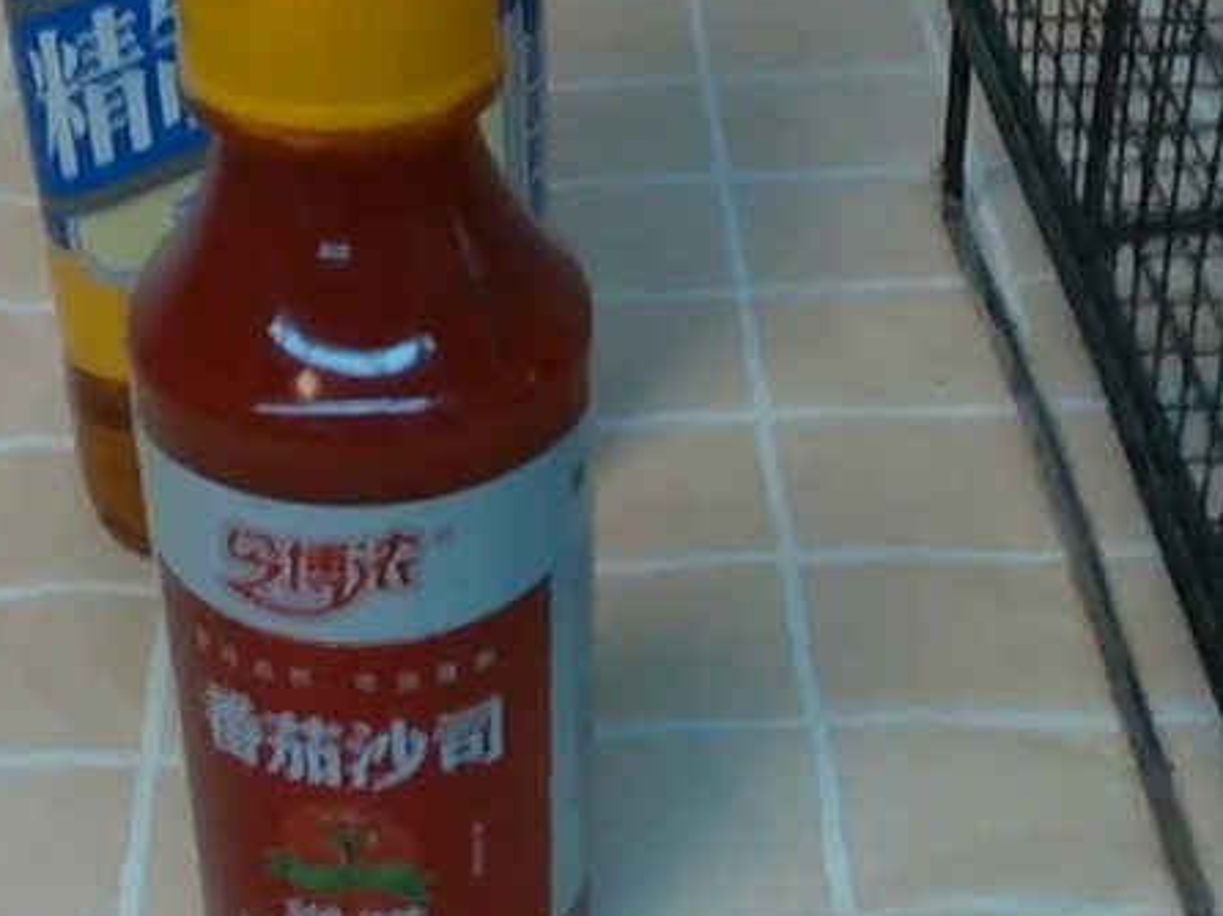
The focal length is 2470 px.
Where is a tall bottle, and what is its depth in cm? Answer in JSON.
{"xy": [366, 303], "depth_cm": 24.5}
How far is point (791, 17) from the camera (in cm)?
52.7
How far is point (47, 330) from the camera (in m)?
0.440
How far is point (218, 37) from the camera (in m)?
0.234
